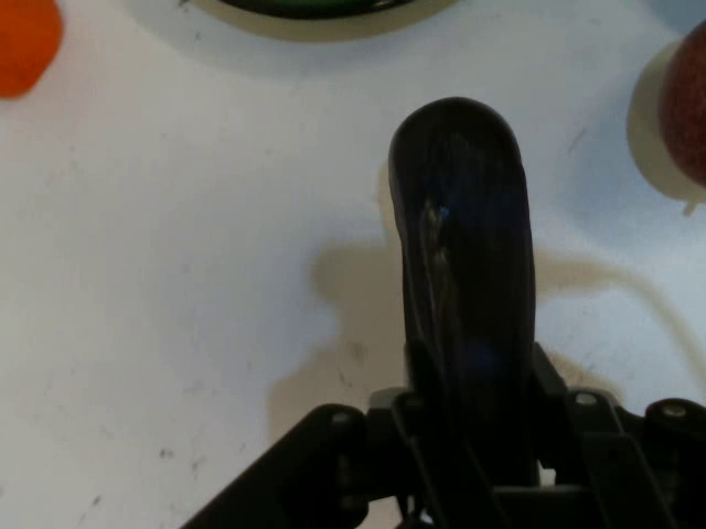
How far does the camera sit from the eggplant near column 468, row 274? 6.3 in
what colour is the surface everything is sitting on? the surface is white.
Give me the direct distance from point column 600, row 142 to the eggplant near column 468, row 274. 5.4 in
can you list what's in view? an eggplant, a gripper, something orange, a dark red round thing, and part of a shiny green object
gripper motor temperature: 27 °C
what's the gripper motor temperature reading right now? 27 °c
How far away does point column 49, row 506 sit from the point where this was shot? 12.4 in
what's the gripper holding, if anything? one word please eggplant
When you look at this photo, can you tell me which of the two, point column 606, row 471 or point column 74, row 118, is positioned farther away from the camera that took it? point column 74, row 118
